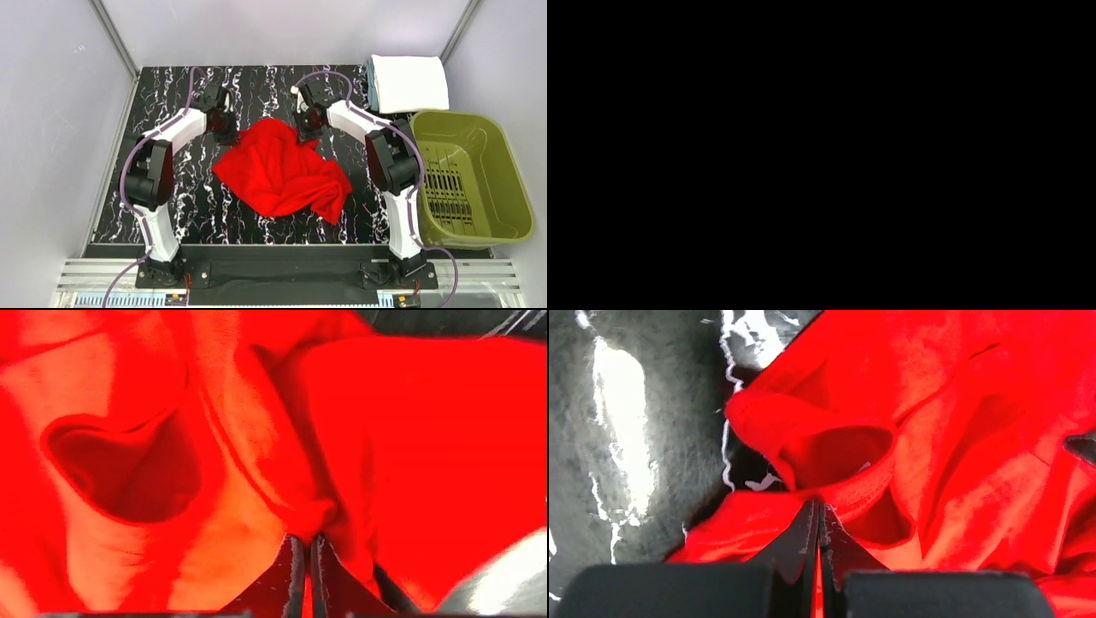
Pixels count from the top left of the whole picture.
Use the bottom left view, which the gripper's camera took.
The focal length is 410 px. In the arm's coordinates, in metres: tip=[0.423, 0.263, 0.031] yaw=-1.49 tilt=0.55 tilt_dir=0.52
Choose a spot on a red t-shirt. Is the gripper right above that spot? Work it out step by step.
Red t-shirt: at (391, 442)
Spot straight below the gripper: (309, 537)
Offset right in the image ≈ 0.027 m
Offset up in the image ≈ 0.037 m
Image right, in the arm's axes = (cos(yaw), sin(yaw)) = (cos(-1.49), sin(-1.49)) = (0.081, -0.997)
Image up, in the arm's axes = (-sin(yaw), cos(yaw)) = (0.997, 0.081)
Move = offset right × image right + offset up × image up = 0.027 × (0.081, -0.997) + 0.037 × (0.997, 0.081) = (0.039, -0.024) m
Goal = tip + move = (0.423, 0.263) + (0.039, -0.024) = (0.462, 0.239) m
Length of the move = √(0.039² + (-0.024)²) = 0.046 m
Lined up (within 0.02 m)? 0.046 ≥ 0.02, so no
